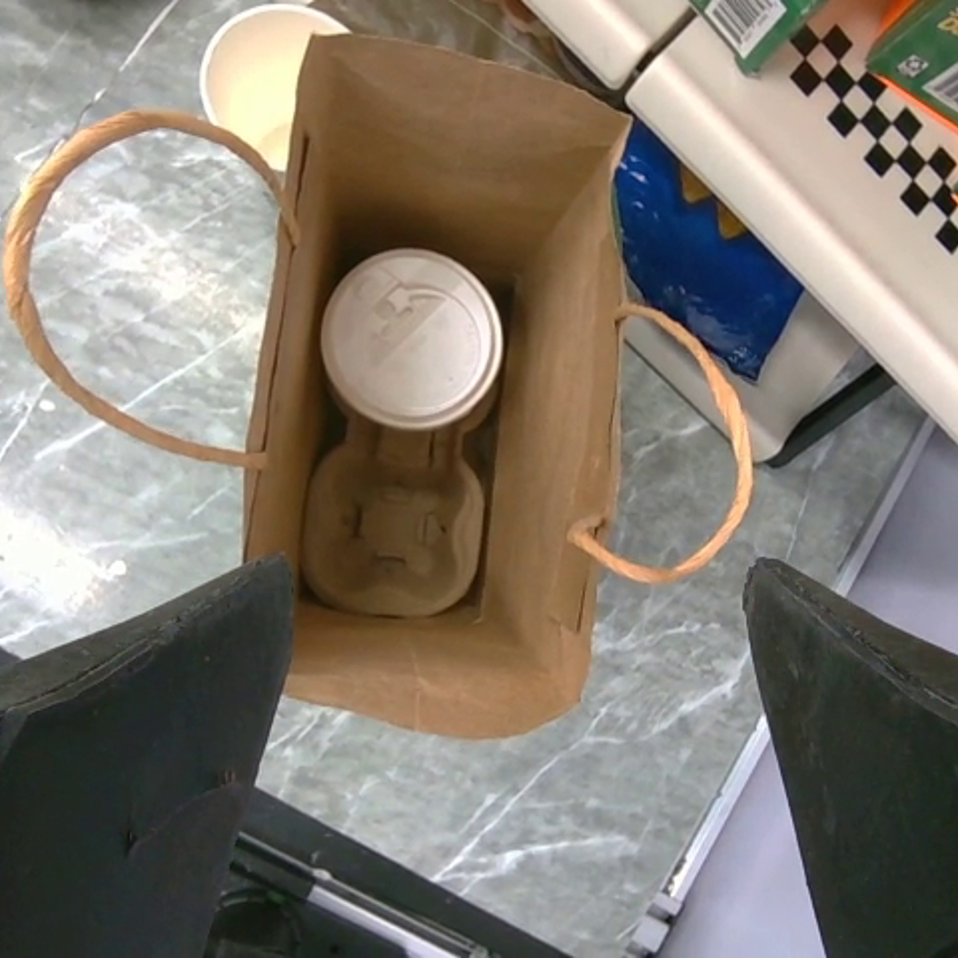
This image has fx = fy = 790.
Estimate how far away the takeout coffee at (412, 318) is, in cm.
38.6
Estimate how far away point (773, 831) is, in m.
0.570
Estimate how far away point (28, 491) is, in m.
0.468
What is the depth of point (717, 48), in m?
0.331
